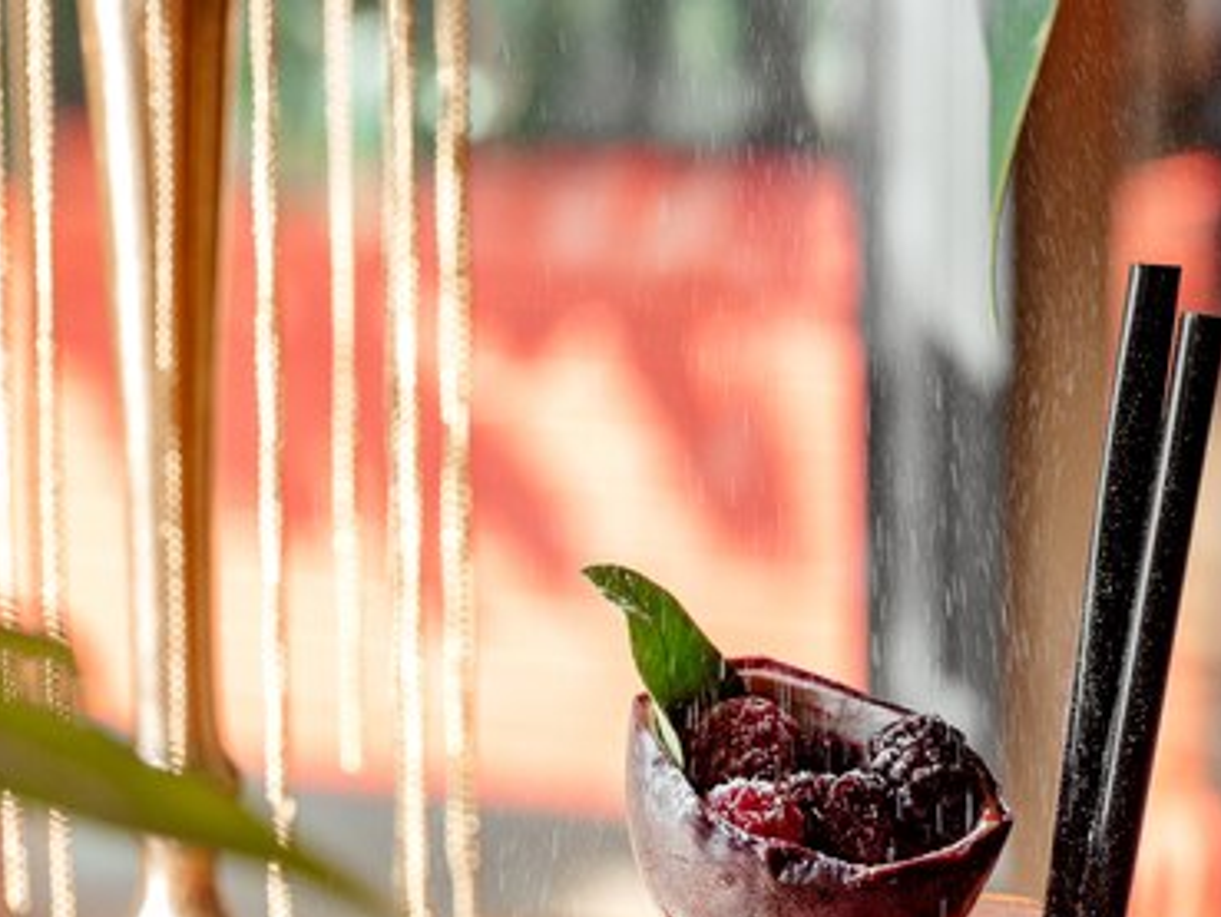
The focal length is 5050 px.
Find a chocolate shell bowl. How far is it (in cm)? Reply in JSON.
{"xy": [792, 875], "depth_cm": 68.9}
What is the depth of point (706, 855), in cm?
69.5
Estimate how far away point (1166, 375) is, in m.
0.707
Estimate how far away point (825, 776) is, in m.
0.707
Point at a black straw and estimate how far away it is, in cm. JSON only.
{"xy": [1110, 571], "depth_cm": 70.8}
